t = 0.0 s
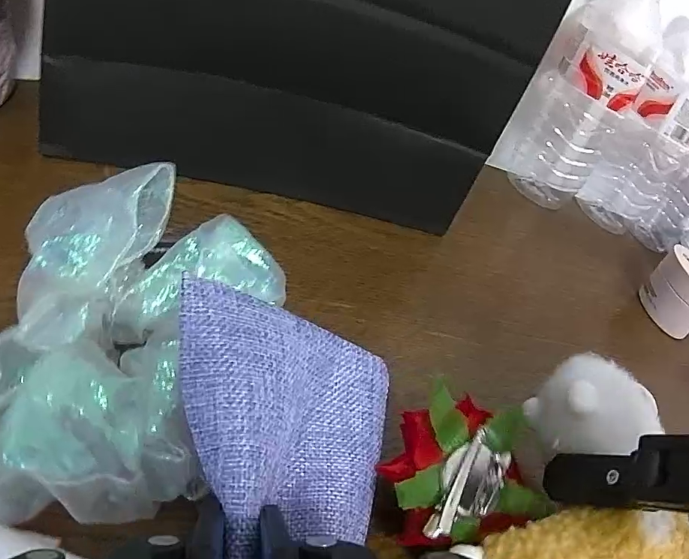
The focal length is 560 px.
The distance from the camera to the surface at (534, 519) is 19 centimetres.
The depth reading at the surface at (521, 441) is 21 centimetres.
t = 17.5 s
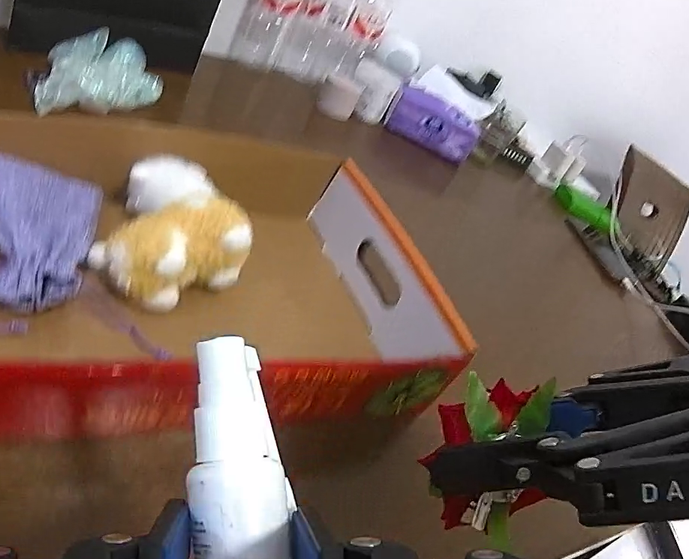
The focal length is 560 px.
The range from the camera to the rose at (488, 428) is 21 centimetres.
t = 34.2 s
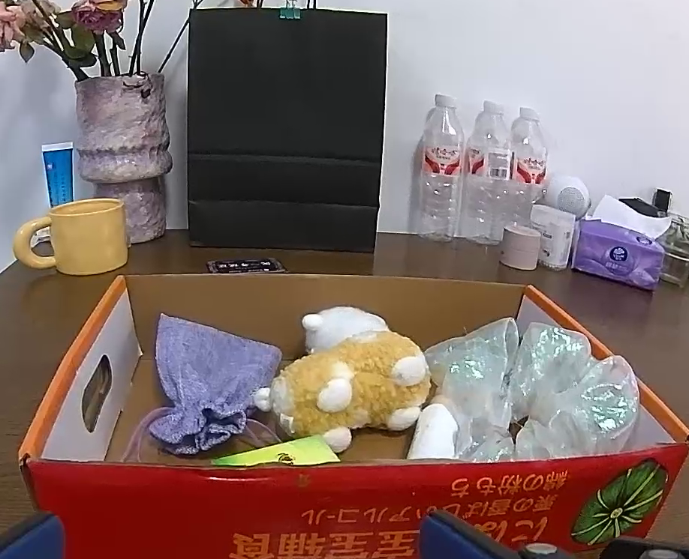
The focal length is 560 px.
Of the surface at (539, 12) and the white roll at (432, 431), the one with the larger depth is the surface at (539, 12).
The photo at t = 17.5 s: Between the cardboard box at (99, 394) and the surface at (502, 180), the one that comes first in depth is the cardboard box at (99, 394).
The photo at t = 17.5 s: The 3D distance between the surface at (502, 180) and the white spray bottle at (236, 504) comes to 91 centimetres.
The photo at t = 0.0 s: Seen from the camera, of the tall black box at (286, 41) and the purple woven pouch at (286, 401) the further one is the tall black box.
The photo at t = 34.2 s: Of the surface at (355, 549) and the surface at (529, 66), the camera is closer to the surface at (355, 549).
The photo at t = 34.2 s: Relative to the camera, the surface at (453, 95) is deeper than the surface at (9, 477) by 57 centimetres.
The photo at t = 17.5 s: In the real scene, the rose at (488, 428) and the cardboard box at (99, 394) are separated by 17 centimetres, point to point.
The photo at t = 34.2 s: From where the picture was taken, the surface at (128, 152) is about 69 centimetres away.
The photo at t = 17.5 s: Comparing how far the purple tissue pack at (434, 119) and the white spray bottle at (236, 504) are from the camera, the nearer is the white spray bottle.
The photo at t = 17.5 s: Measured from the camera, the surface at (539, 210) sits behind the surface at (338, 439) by 58 centimetres.
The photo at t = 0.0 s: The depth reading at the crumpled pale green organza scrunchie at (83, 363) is 16 centimetres.
